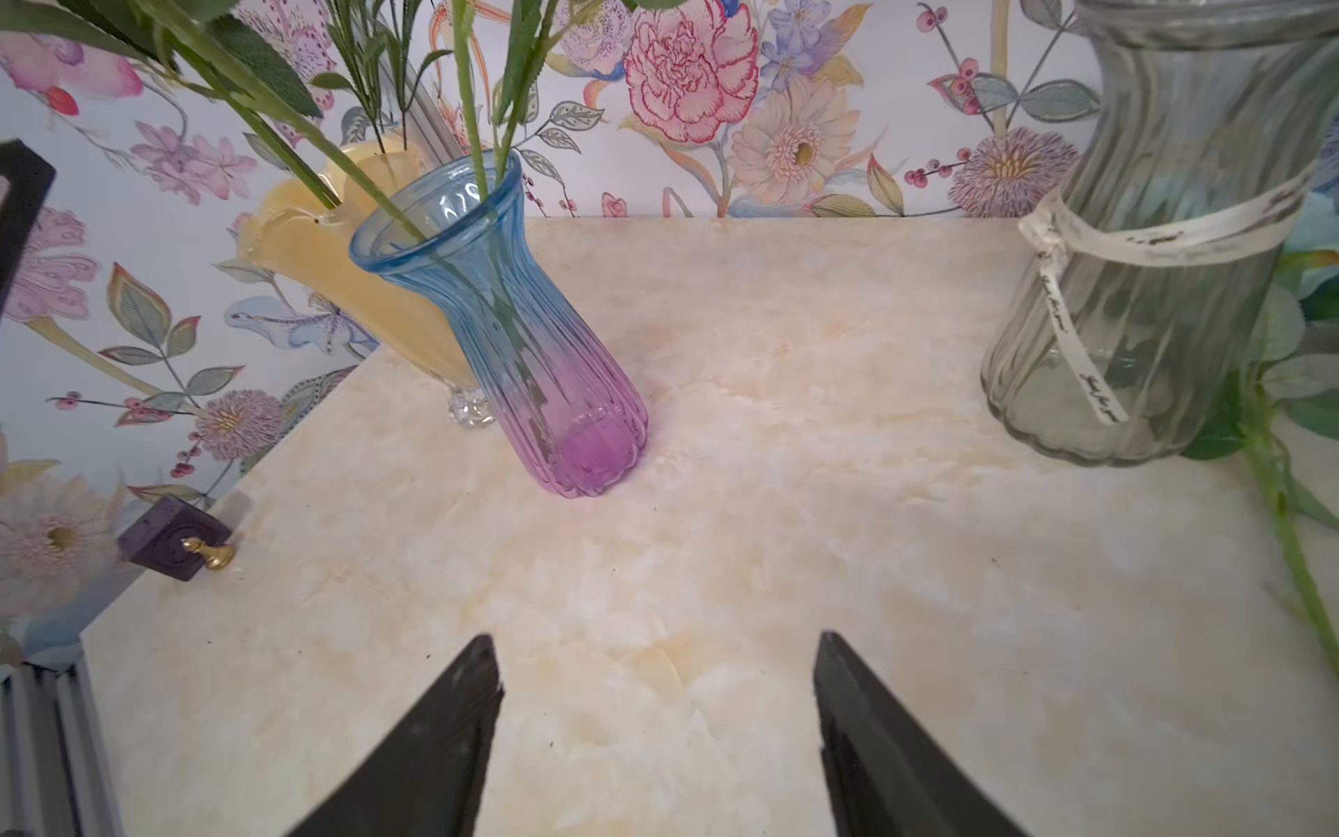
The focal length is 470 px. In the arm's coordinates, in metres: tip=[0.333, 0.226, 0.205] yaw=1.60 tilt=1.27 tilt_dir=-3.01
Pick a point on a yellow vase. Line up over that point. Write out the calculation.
Yellow vase: pixel (295, 236)
Where the gripper would land: (783, 808)
Gap right in the picture ≈ -0.243 m
Gap up in the picture ≈ 0.259 m
Picture right, in the arm's axes = (cos(yaw), sin(yaw)) = (cos(1.60), sin(1.60)) = (-0.029, 1.000)
Picture up, in the arm's axes = (-sin(yaw), cos(yaw)) = (-1.000, -0.029)
Move = gap right · picture right + gap up · picture up = -0.243 · (-0.029, 1.000) + 0.259 · (-1.000, -0.029) = (-0.252, -0.251) m
New position = tip + move = (0.333, 0.226) + (-0.252, -0.251) = (0.081, -0.025) m
Distance to move = √((-0.252)² + (-0.251)²) = 0.356 m
Lined up already (within 0.02 m)? 0.356 ≥ 0.02, so no
